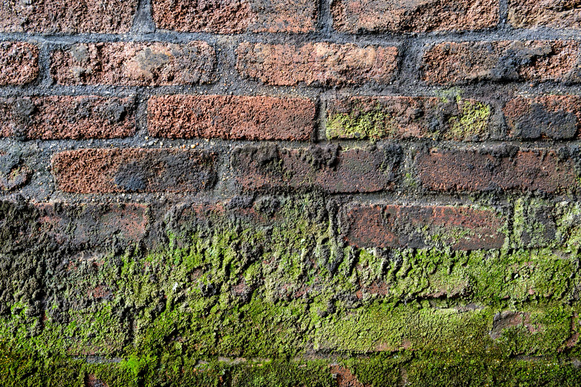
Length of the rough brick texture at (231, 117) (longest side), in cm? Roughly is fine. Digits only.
21
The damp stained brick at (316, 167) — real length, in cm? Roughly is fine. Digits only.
21
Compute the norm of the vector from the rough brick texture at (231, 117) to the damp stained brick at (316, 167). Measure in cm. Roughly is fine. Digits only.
13
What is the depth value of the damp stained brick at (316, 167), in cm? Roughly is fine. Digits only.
64
